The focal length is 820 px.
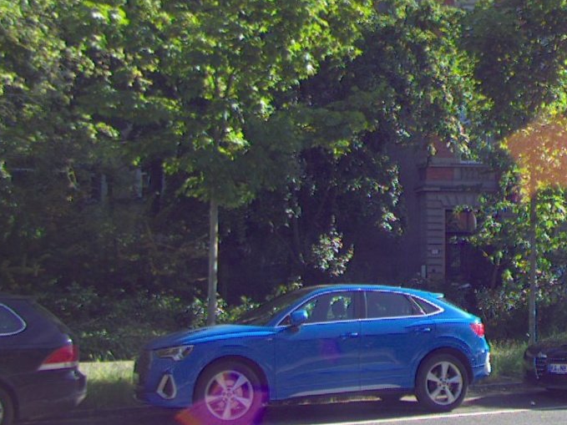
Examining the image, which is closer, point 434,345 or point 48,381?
point 48,381

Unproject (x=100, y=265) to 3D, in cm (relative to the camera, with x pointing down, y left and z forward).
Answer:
(109, 367, 1787)

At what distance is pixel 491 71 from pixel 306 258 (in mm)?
7662

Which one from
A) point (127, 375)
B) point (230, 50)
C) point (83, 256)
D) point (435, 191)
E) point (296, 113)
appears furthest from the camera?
point (435, 191)

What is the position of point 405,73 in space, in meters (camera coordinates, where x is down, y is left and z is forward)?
(-2.98, -2.75, 18.40)

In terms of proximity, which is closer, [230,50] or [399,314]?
[399,314]

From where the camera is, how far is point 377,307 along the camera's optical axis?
992cm

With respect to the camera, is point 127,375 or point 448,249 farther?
point 448,249

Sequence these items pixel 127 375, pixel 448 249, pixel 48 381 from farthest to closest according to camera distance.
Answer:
pixel 448 249 → pixel 127 375 → pixel 48 381

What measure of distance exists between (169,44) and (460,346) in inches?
211

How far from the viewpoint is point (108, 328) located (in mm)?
14937

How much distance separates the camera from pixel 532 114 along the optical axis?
13131 millimetres

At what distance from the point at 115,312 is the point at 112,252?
2.42 m

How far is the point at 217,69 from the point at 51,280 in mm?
5981

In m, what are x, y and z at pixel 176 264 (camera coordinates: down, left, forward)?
(1.10, 2.25, 18.63)

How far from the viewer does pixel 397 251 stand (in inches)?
1292

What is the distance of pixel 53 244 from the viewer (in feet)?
57.7

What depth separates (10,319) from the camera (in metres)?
8.72

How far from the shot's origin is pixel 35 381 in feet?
28.7

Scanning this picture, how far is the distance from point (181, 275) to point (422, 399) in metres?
10.1

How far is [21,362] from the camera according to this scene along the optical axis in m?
8.61

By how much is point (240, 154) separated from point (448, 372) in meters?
4.05

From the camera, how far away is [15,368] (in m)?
8.53
